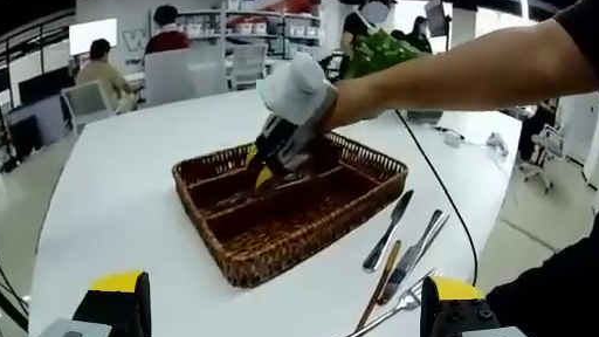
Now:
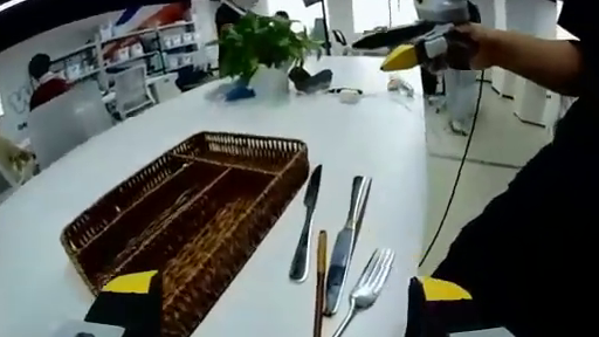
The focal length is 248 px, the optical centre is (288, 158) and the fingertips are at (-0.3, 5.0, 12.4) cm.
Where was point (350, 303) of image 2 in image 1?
[399, 301]
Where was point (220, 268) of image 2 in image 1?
[313, 239]
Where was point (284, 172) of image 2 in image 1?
[385, 185]
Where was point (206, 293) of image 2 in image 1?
[295, 253]
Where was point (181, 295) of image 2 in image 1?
[274, 249]
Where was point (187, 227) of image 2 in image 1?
[291, 200]
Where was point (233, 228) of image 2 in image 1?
[332, 214]
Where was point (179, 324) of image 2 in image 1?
[266, 268]
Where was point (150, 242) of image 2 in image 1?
[254, 201]
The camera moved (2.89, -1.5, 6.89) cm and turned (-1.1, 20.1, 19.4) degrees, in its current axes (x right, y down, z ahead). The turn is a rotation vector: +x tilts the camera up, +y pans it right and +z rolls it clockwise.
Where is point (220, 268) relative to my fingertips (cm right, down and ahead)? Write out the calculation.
Match in image 1: (313, 239)
Lens distortion: too large to triangulate
Estimated depth ≈ 22.1 cm
Right of the camera ≈ -6.8 cm
Down from the camera ≈ 10.9 cm
From the fingertips = (right, down, depth) - fingertips = (-6.8, 10.9, 22.1) - (-0.3, 5.0, 12.4) = (-6.5, 5.9, 9.7) cm
If I closed now, would that point be between the fingertips? no
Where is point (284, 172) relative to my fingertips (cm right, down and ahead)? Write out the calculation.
Match in image 1: (385, 185)
Lens distortion: too large to triangulate
Estimated depth ≈ 32.3 cm
Right of the camera = (x - centre x) × depth / focal length = (284 - 288) × 32.3 / 248 = -0.5 cm
Down from the camera = (y - centre y) × depth / focal length = (172 - 158) × 32.3 / 248 = 1.8 cm
From the fingertips = (right, down, depth) - fingertips = (-0.5, 1.8, 32.3) - (-0.3, 5.0, 12.4) = (-0.2, -3.2, 19.9) cm
If I closed now, would that point be between the fingertips? no
